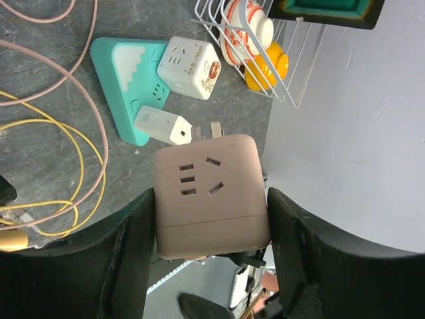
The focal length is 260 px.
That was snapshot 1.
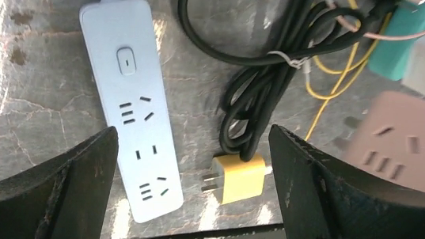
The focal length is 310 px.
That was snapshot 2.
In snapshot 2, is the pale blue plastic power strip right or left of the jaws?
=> right
